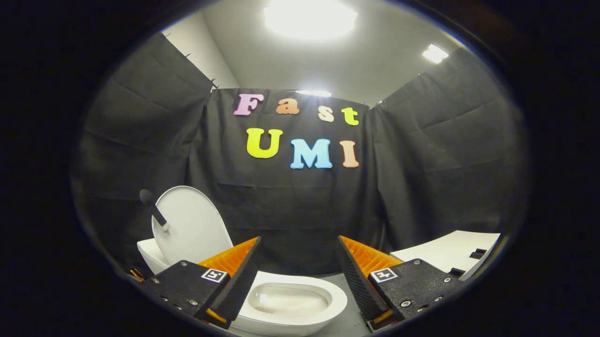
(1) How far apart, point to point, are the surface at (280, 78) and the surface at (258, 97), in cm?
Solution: 186.6 cm
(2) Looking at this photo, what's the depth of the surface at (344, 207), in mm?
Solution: 1267 mm
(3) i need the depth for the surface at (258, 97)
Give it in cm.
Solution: 141.1 cm
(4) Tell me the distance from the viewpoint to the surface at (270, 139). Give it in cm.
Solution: 132.8 cm
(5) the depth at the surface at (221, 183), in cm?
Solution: 109.9 cm
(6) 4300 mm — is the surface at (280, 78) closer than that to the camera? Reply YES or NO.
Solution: YES
